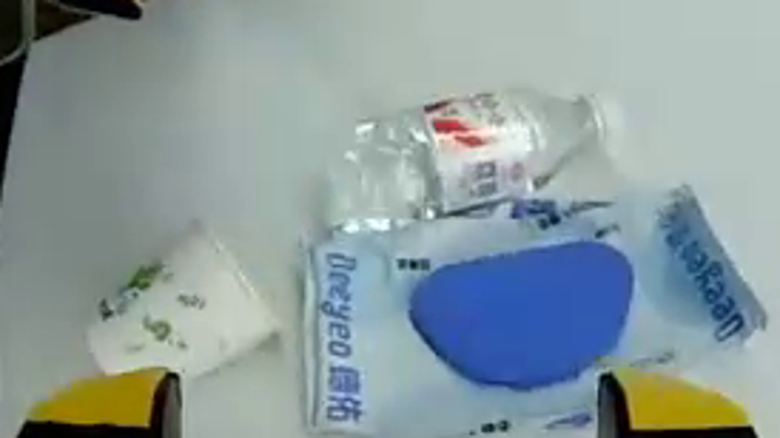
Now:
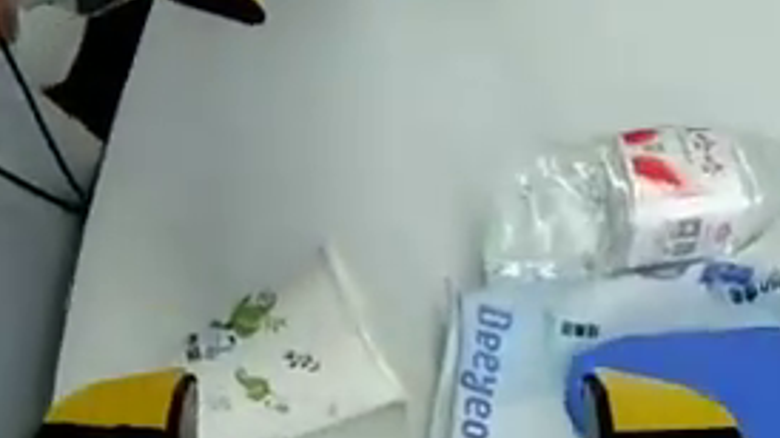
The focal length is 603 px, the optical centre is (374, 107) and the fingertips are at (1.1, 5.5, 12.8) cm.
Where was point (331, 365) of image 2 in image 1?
[215, 301]
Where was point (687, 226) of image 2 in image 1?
[484, 168]
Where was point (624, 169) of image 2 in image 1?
[427, 130]
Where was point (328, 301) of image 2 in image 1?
[208, 255]
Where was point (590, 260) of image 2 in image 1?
[414, 209]
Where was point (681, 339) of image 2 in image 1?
[499, 261]
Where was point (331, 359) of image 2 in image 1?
[214, 296]
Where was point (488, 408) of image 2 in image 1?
[347, 330]
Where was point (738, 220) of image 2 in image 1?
[528, 160]
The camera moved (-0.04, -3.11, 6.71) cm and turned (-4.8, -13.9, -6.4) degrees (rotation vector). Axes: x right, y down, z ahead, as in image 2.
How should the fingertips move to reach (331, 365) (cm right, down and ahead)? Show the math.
Same point in image 1: (215, 301)
Lens distortion: large, but it mostly cancels out here
With the camera's turn undone = (215, 301) rotated by (4.8, 13.9, 6.4) degrees = (350, 231)
Shift in y = 231 - 365 = -134 px
Pixels from centre = 231 - 107 = 124 px
Depth = (focal length * move down - pixels from centre * move ahead) / shift = (603 * (-3.11) - 124 * 6.71) / (-134) = (-1875.33 - 832.04) / (-134) = -2707.37 / (-134) = 20.2 cm
Right of the camera ~ -1.6 cm
Down from the camera ~ 9.3 cm
Offset = (right, down, depth) - fingertips = (-1.6, 9.3, 20.2) - (1.1, 5.5, 12.8) = (-2.7, 3.8, 7.4) cm
Between the fingers? no
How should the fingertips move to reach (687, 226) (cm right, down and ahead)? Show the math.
Same point in image 1: (484, 168)
Lens distortion: too large to triangulate
Estimated depth ~ 21.6 cm
Right of the camera ~ 12.6 cm
Down from the camera ~ 4.8 cm
Offset = (right, down, depth) - fingertips = (12.6, 4.8, 21.6) - (1.1, 5.5, 12.8) = (11.5, -0.7, 8.8) cm
Between the fingers? no
